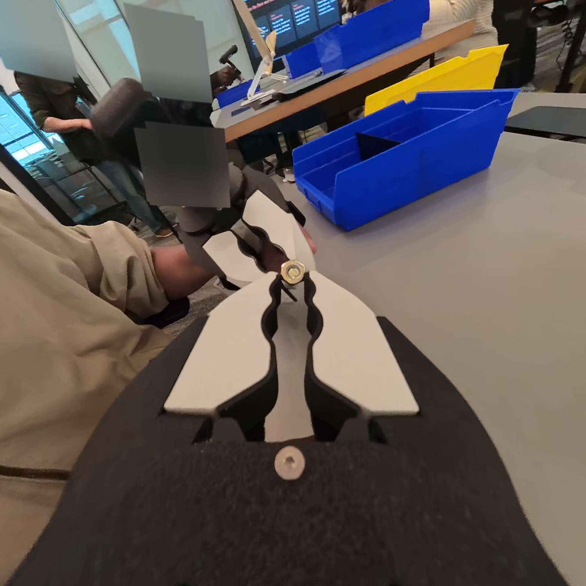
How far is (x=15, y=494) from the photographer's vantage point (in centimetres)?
21.1

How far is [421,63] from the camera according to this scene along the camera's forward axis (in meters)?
0.692

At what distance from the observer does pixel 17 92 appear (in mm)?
2316

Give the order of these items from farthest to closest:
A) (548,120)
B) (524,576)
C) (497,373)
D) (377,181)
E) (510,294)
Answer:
(548,120)
(377,181)
(510,294)
(497,373)
(524,576)

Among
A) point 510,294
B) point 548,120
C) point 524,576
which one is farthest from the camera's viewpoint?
point 548,120

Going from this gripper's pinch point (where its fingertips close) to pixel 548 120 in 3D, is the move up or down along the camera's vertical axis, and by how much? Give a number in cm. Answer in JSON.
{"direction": "up", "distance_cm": 31.1}

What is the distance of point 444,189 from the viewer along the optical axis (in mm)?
411

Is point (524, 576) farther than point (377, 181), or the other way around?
point (377, 181)

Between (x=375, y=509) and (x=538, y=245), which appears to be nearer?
(x=375, y=509)

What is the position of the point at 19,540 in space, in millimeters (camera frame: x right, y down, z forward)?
(-218, 197, 196)

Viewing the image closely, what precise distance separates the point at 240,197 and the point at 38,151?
497.8 cm

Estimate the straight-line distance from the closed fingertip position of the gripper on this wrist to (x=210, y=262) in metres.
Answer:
0.084

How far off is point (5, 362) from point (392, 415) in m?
0.340

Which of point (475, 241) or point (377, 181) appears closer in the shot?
point (475, 241)

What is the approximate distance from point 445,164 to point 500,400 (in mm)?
348

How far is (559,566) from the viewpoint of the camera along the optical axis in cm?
13.0

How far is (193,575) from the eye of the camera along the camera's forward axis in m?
0.037

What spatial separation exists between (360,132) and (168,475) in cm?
60.6

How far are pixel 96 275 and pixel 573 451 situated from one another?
1.785ft

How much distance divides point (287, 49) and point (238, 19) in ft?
3.883

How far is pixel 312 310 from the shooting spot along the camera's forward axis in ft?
0.323

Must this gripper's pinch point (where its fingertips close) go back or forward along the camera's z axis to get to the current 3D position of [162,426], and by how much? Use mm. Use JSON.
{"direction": "back", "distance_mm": 85}

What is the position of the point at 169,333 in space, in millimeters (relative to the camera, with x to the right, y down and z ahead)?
(-735, 241, 1464)

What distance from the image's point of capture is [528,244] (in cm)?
28.0

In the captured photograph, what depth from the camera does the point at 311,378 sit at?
71 mm

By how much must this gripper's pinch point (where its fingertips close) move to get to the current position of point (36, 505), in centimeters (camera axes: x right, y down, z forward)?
(-22.4, 19.6, 7.2)

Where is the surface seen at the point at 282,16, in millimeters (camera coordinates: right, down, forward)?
(-120, -3158, 2806)
